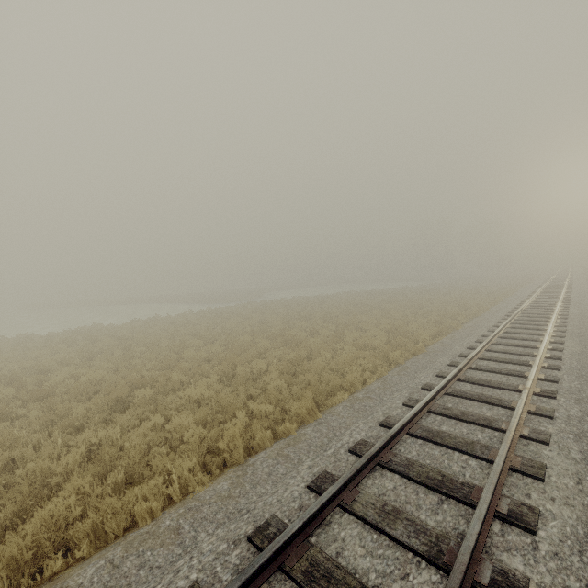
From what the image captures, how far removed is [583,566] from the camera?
304 cm

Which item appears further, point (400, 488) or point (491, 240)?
point (491, 240)

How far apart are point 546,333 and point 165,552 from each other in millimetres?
13450

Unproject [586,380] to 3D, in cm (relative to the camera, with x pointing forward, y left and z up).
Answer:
(755, -751, -223)

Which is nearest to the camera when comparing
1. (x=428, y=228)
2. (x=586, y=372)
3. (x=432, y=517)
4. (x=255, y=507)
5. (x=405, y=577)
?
(x=405, y=577)

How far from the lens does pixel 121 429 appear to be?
7.42 m

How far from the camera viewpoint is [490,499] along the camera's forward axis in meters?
3.59

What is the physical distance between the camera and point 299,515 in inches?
150

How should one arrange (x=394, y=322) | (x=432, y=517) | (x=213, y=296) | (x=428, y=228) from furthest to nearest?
(x=428, y=228) → (x=213, y=296) → (x=394, y=322) → (x=432, y=517)

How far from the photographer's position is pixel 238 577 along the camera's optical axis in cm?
286

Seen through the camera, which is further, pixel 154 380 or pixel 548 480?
pixel 154 380

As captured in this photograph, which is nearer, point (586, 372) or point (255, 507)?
point (255, 507)

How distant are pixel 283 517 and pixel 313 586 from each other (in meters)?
0.97

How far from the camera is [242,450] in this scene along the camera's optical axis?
18.0ft

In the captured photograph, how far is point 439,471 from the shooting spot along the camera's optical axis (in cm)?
437

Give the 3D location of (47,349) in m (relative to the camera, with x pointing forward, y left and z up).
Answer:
(15.74, 13.21, -2.98)

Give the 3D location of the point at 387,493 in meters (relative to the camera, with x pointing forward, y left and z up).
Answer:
(4.08, -1.29, -2.77)

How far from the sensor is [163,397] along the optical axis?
8953mm

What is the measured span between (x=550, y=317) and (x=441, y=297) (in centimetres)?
1326

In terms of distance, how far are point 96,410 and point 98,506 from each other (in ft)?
14.6

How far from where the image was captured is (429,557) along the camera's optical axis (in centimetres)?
311

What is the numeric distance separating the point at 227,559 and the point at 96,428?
5.95 m
